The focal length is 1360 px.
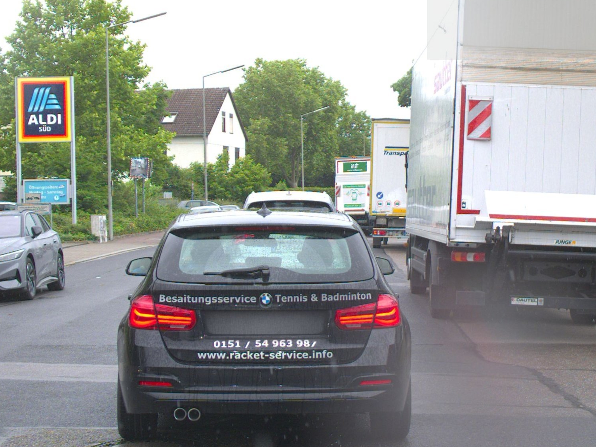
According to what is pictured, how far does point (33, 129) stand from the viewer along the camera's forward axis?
51.7 metres

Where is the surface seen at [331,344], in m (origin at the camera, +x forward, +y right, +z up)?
(7.43, 0.18, -0.66)

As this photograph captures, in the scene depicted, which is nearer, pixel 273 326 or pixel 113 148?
pixel 273 326

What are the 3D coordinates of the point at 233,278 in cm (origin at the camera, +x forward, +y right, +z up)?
(784, -38, -32)

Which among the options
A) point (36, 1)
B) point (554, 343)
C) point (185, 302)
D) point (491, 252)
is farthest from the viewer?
point (36, 1)

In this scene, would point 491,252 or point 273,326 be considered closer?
point 273,326

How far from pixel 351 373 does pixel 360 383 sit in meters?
0.09

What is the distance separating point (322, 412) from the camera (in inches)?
289

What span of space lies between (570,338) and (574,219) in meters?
1.65

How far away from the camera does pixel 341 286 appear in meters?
7.45

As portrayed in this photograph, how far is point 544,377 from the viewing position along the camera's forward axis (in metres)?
12.1

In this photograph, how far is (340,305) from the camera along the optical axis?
7378 millimetres

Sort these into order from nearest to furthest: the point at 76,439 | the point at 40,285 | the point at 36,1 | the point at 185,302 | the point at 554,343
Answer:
the point at 185,302, the point at 76,439, the point at 554,343, the point at 40,285, the point at 36,1

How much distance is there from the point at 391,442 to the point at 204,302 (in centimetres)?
132

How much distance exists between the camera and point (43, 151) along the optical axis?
198 ft

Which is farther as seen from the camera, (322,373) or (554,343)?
(554,343)

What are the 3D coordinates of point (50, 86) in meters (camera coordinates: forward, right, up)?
(51.61, -9.44, 5.19)

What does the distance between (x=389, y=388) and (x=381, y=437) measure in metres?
0.41

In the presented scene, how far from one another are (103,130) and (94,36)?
197 inches

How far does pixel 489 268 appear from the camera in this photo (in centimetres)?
1493

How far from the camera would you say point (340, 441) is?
7416 millimetres

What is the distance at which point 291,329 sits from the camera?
749cm

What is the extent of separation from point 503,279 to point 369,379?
916 cm
